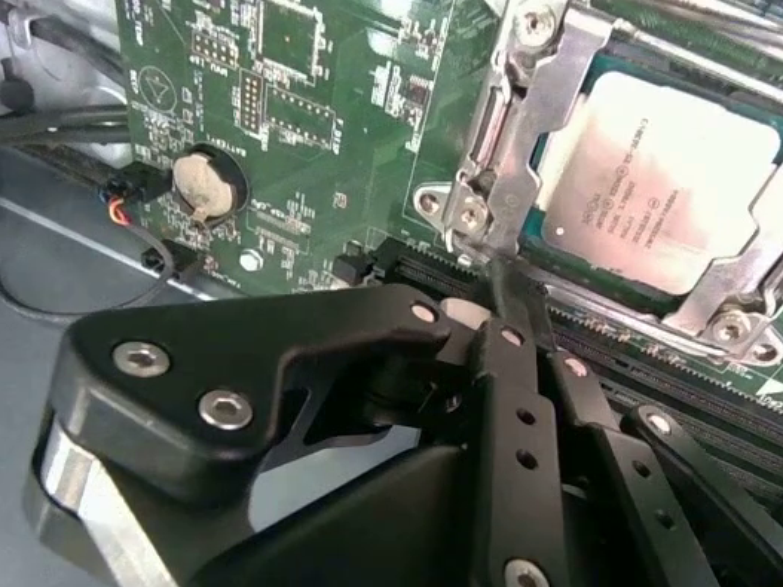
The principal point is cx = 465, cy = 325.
Give the 3D coordinates of the cpu relative to the camera origin, in centimeters, with the axis convention x right, y up, z backward.
(4.1, 3.1, -12.6)

Using the camera axes x right, y up, z backward, what are the x, y, z coordinates of the socket in centimeters?
(1.8, 4.2, -13.0)

